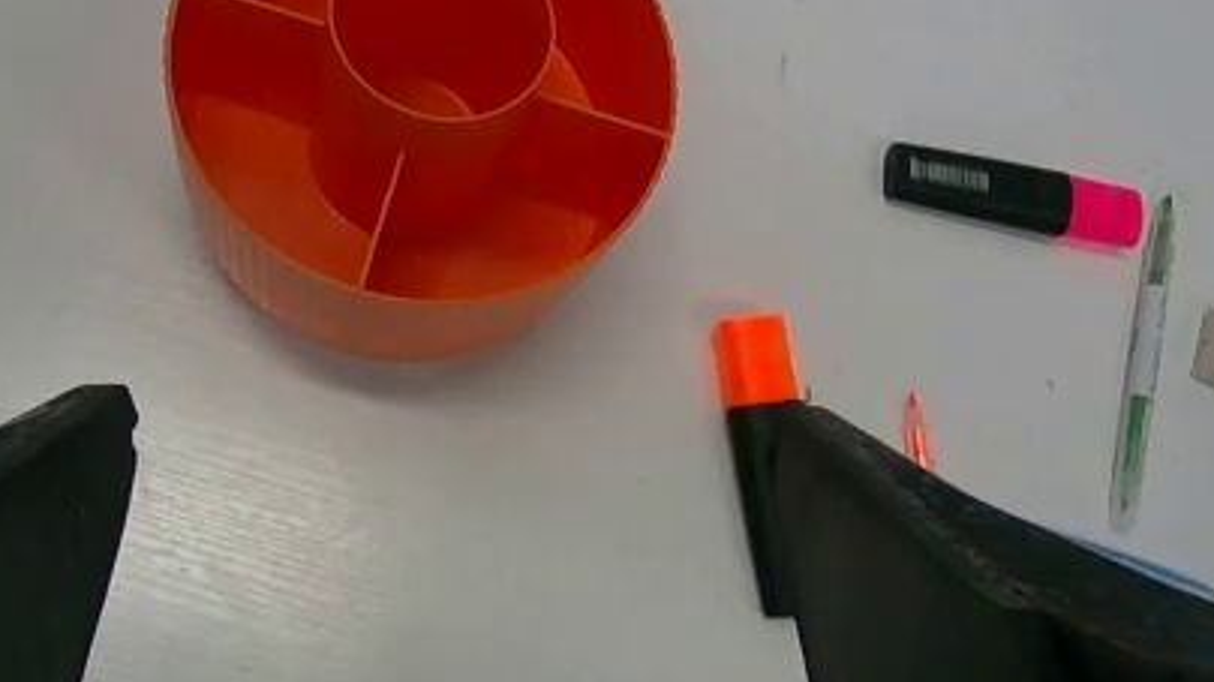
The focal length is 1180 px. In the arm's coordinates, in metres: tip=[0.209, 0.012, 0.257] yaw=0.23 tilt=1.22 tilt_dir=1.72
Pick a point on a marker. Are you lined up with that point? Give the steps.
Marker: pixel (1017, 196)
Spot straight below the gripper: (318, 590)
Error right in the image ≈ 0.261 m
Error up in the image ≈ 0.153 m
Image right, in the arm's axes = (cos(yaw), sin(yaw)) = (cos(0.23), sin(0.23)) = (0.974, 0.228)
Image up, in the arm's axes = (-sin(yaw), cos(yaw)) = (-0.228, 0.974)
Move = error right × image right + error up × image up = 0.261 × (0.974, 0.228) + 0.153 × (-0.228, 0.974) = (0.219, 0.209) m
New position = tip + move = (0.209, 0.012) + (0.219, 0.209) = (0.428, 0.221) m
Length of the move = √(0.219² + 0.209²) = 0.303 m
Lined up (within 0.02 m)? 0.303 ≥ 0.02, so no
